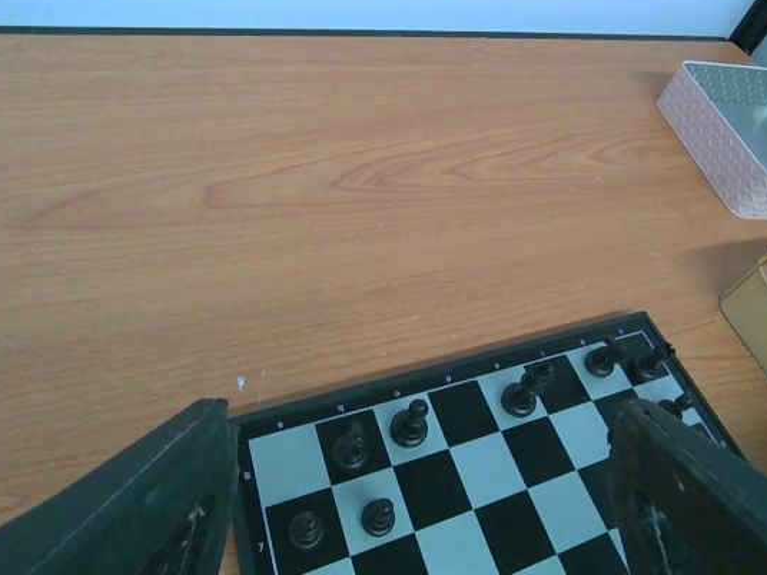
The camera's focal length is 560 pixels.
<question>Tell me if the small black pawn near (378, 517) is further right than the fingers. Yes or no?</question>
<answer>No</answer>
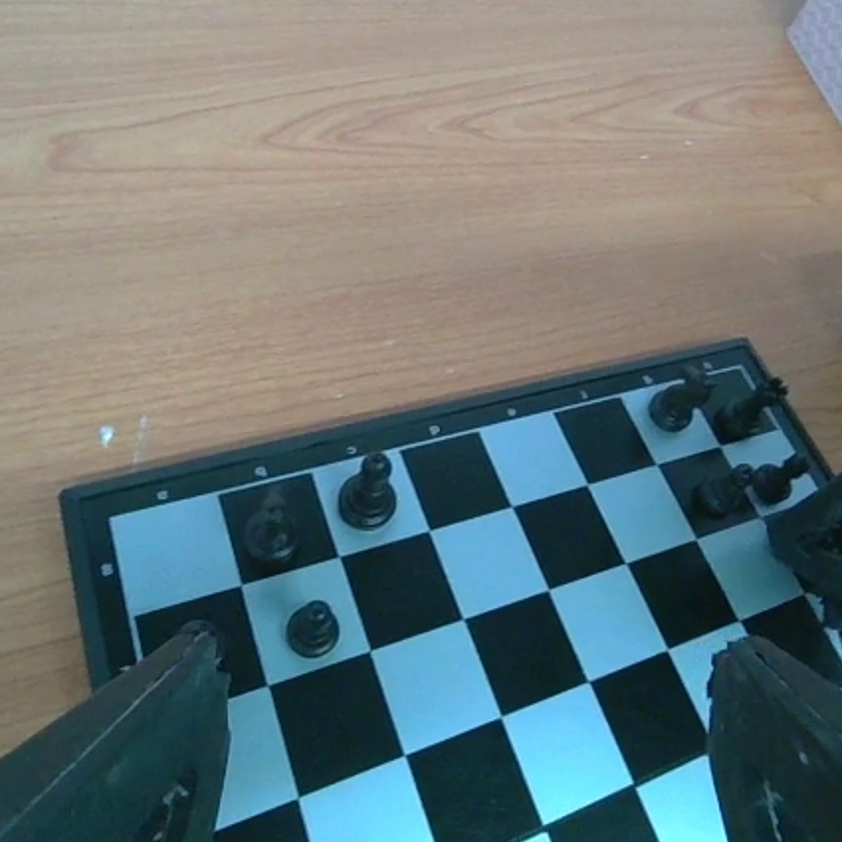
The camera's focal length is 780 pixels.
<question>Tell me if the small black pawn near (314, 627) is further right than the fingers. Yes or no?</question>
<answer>No</answer>
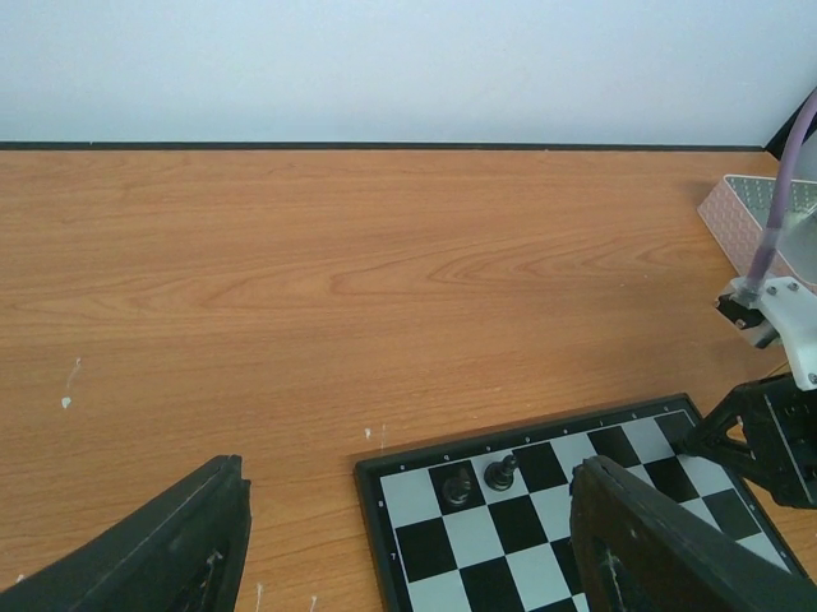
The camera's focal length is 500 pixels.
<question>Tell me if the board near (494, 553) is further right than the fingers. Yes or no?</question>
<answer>Yes</answer>
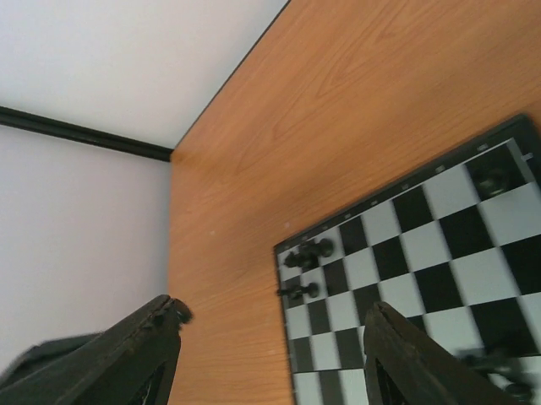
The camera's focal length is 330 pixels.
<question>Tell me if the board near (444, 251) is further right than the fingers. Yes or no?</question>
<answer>Yes</answer>
